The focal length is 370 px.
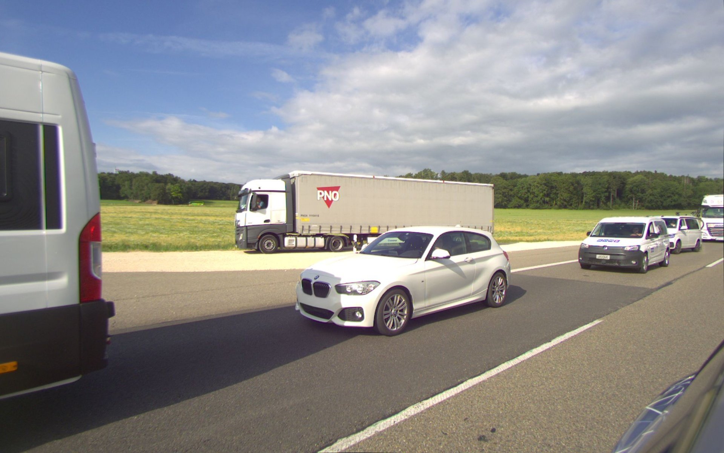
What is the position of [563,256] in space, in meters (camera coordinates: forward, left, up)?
(16.69, -9.19, -1.48)

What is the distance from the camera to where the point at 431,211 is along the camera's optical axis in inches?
899

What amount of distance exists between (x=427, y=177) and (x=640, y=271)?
505 inches

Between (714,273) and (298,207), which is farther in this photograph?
(298,207)

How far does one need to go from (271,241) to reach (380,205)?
643cm

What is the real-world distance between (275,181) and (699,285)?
52.8 feet

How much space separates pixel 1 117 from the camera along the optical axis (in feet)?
7.59

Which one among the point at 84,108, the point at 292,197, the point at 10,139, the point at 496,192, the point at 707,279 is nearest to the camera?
the point at 10,139

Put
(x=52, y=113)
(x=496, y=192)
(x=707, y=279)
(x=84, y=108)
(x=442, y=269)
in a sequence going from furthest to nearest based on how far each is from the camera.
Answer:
(x=496, y=192) → (x=707, y=279) → (x=442, y=269) → (x=84, y=108) → (x=52, y=113)

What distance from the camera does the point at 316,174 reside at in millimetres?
19617

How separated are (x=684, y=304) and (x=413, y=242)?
5088 mm

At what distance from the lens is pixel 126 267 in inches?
489

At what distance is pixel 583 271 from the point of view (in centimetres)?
1168

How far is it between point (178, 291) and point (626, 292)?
31.6 feet

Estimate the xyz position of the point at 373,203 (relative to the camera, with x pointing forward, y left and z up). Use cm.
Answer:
(2108, -95, 102)

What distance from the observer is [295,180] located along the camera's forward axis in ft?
63.3

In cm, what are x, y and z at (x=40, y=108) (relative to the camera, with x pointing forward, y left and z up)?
(243, 206, 71)

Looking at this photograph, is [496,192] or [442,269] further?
[496,192]

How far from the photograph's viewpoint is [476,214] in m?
24.3

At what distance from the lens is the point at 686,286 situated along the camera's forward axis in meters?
8.80

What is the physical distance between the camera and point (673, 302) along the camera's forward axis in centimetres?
708

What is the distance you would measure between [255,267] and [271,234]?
6466 mm

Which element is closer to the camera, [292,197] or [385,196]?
[292,197]
